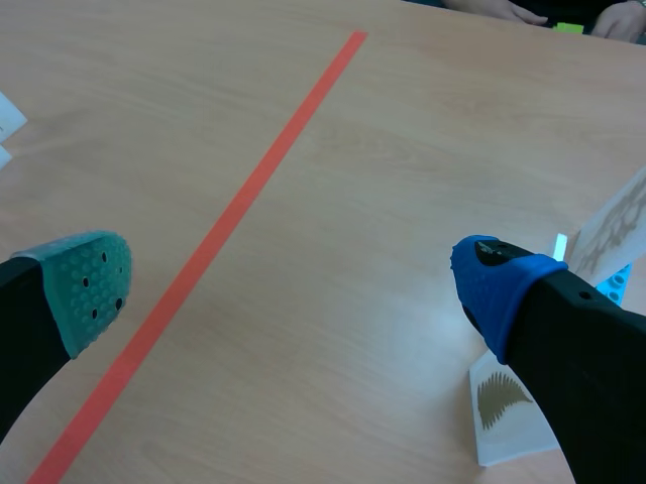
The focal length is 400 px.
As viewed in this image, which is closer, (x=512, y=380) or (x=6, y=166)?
(x=512, y=380)

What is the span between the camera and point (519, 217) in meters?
0.369

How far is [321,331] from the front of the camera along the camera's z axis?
1.054ft

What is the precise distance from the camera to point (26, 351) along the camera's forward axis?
8.1cm

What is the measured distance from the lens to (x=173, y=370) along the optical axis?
1.014ft

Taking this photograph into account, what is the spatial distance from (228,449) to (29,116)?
18.15 inches

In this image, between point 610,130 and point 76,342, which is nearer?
point 76,342

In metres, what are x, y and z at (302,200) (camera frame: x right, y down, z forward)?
(-0.026, -0.039, 0.389)

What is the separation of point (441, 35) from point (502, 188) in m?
0.254

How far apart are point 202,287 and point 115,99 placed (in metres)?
0.296

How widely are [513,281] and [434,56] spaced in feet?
1.579

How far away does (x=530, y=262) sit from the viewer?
0.085 metres

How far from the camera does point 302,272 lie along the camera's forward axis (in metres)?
0.349

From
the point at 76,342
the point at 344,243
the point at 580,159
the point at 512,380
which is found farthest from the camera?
the point at 580,159

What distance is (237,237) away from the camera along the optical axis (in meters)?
0.370

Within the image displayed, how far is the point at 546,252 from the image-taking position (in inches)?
13.75

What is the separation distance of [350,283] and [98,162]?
309 mm

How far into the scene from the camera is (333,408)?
291 mm

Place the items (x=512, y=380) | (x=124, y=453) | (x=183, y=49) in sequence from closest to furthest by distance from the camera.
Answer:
(x=512, y=380) < (x=124, y=453) < (x=183, y=49)

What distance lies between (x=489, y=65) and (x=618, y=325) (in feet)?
1.643

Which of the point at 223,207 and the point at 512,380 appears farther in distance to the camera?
the point at 223,207

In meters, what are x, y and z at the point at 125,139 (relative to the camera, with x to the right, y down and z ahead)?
(-0.231, -0.114, 0.443)

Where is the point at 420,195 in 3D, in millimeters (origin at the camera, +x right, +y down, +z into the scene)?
(89, -44, 386)
